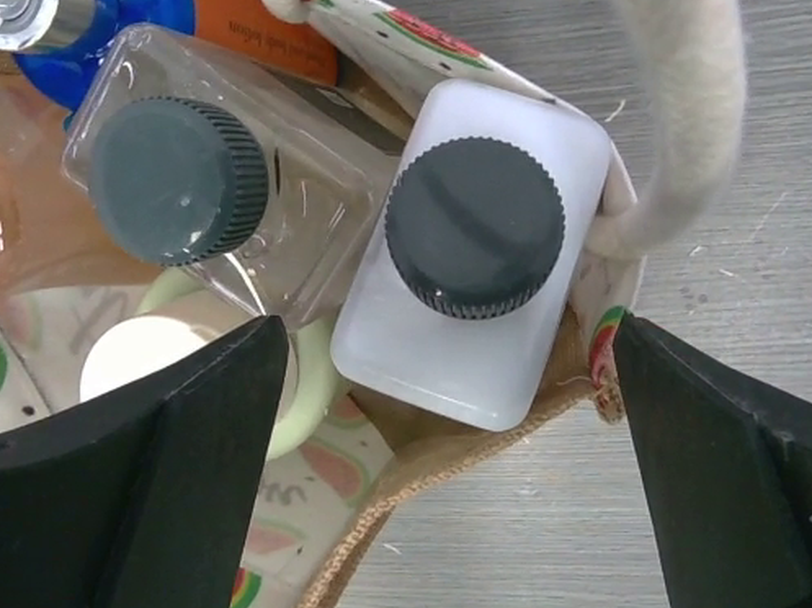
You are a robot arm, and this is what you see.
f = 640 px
Depth of the white bottle at pixel (446, 324) from the viewer, in centimetres? Leave out the unit.
14.3
tool tip to the black cap at pixel (476, 214), distance please
I need it in centimetres. Leave out the unit.
3.2
Depth reading at the peach-pink bottle at pixel (22, 229), in centimetres? Leave out the unit.
16.3
